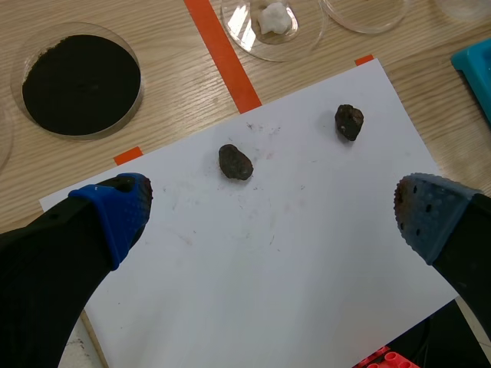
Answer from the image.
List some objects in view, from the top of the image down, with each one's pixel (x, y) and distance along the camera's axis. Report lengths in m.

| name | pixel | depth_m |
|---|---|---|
| petri dish | [239, 18] | 0.254 |
| white lump | [275, 18] | 0.245 |
| petri dish | [49, 37] | 0.228 |
| black powder | [82, 85] | 0.224 |
| dark brown rock | [349, 119] | 0.235 |
| petri dish | [6, 128] | 0.213 |
| dark brown rock | [233, 163] | 0.217 |
| white paper sheet | [271, 238] | 0.228 |

